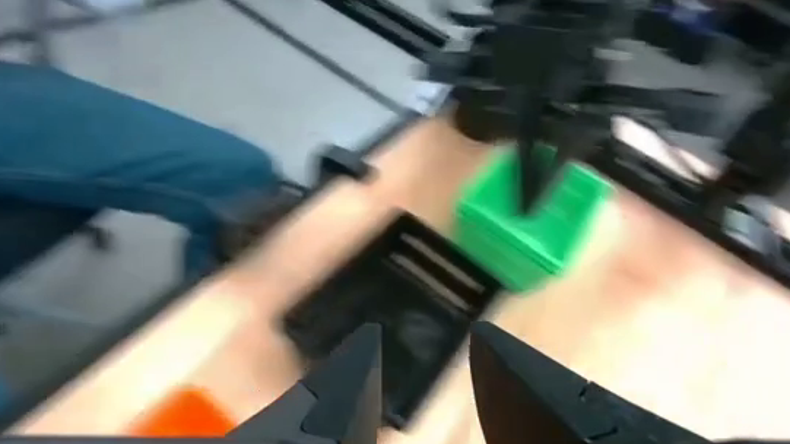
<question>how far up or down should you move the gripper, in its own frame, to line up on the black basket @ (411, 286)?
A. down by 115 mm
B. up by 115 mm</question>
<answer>A. down by 115 mm</answer>
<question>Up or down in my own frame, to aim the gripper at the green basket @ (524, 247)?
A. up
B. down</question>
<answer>B. down</answer>
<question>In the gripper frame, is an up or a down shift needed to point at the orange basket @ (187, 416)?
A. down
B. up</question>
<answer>A. down</answer>
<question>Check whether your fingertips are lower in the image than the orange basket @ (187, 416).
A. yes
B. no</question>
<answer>B. no</answer>
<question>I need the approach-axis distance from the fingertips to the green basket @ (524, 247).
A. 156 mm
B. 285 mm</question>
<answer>B. 285 mm</answer>
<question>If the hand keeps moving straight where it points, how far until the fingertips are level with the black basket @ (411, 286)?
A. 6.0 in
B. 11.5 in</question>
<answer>B. 11.5 in</answer>
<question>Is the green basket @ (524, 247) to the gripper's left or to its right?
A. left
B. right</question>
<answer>B. right</answer>
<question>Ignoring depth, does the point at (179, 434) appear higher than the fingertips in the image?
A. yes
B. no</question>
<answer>B. no</answer>
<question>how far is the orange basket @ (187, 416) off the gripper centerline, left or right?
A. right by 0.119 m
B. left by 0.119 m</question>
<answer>B. left by 0.119 m</answer>
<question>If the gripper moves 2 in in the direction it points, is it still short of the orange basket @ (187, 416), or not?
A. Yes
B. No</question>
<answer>A. Yes</answer>
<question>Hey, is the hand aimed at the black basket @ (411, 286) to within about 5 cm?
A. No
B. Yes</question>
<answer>A. No</answer>
